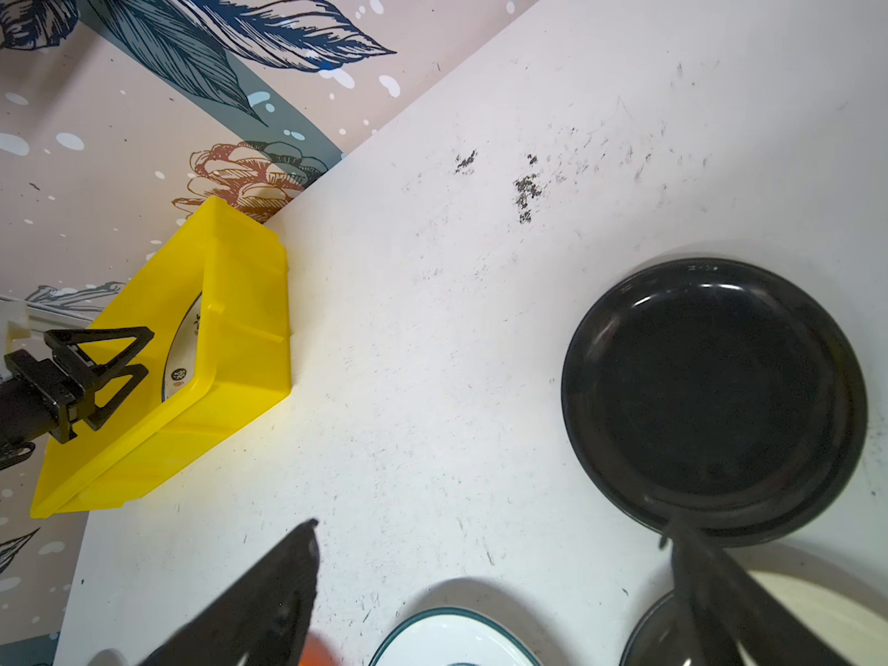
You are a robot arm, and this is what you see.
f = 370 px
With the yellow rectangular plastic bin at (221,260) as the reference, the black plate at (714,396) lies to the right in the picture.
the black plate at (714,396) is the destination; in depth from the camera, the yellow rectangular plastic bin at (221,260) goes closer
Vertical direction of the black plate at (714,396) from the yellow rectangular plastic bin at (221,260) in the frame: down
